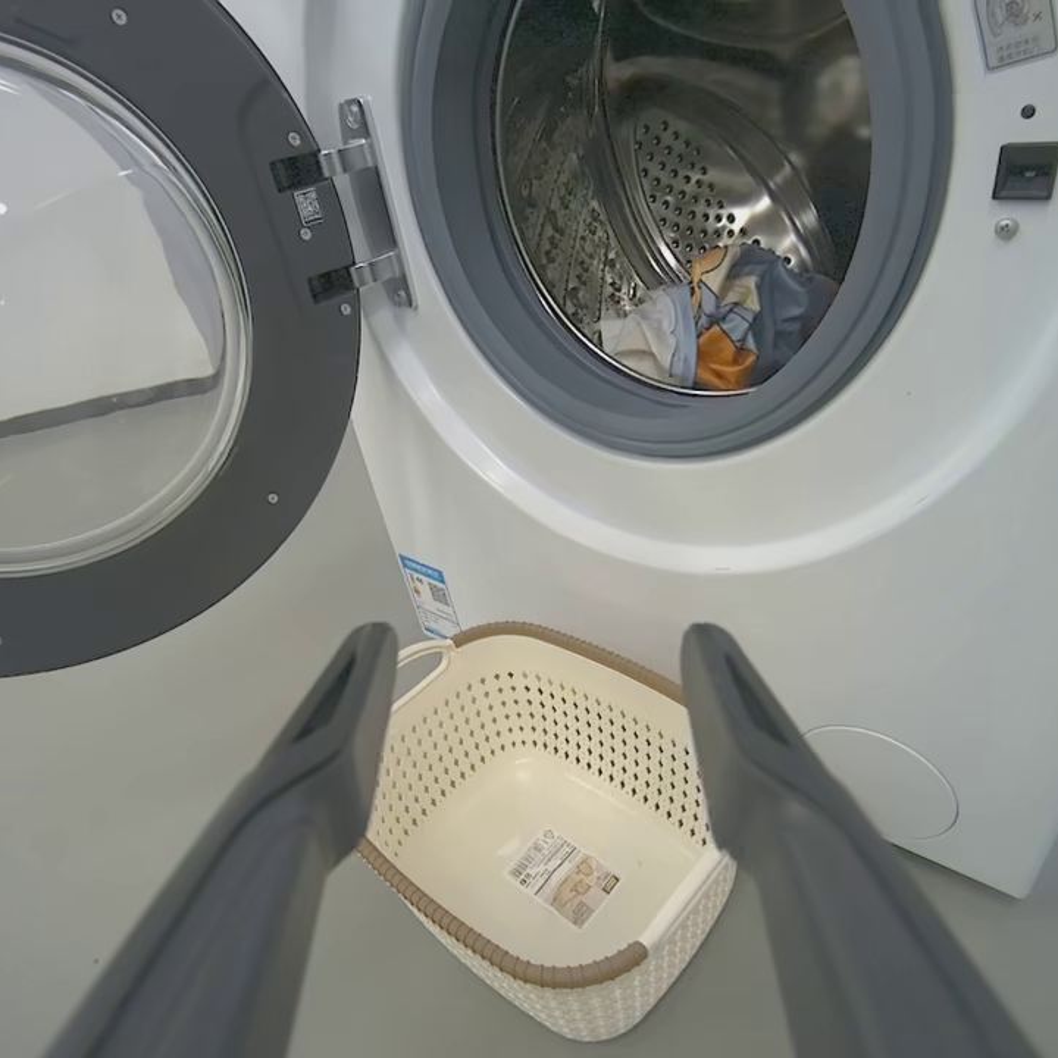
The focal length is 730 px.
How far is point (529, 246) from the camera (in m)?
0.546
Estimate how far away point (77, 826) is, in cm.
65.5
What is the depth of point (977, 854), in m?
0.443
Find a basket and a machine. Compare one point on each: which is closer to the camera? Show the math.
Basket: pixel (551, 861), depth ≈ 54.4 cm
Machine: pixel (28, 252), depth ≈ 36.3 cm
Depths: 36.3 < 54.4
Answer: machine
